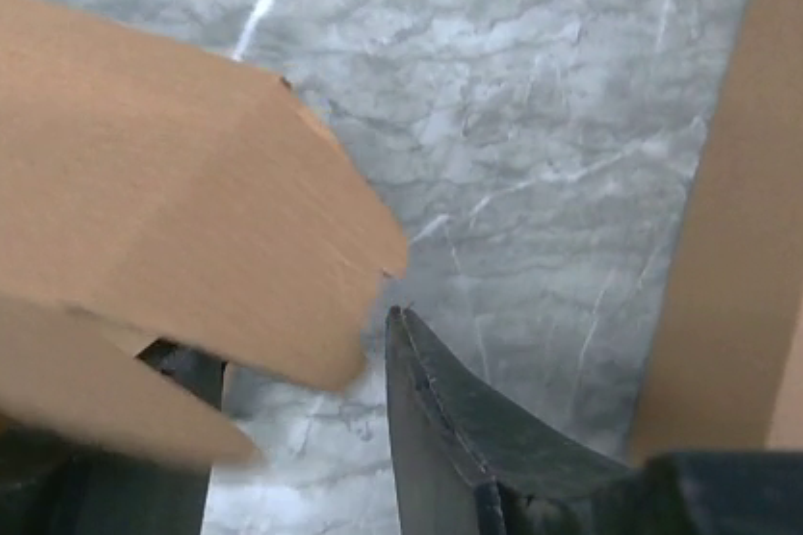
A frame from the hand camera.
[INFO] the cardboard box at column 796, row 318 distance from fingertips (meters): 0.12
